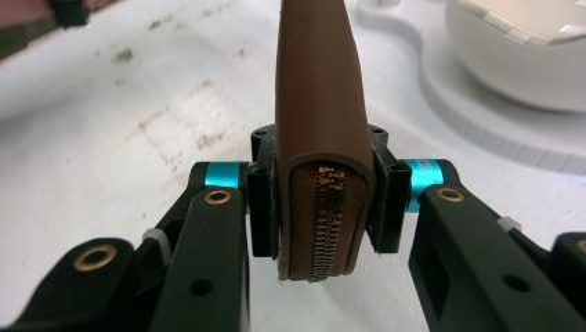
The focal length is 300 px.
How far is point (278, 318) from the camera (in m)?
0.146
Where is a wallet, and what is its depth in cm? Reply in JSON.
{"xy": [319, 104], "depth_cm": 9.1}
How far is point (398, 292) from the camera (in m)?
0.142
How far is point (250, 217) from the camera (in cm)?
9.0
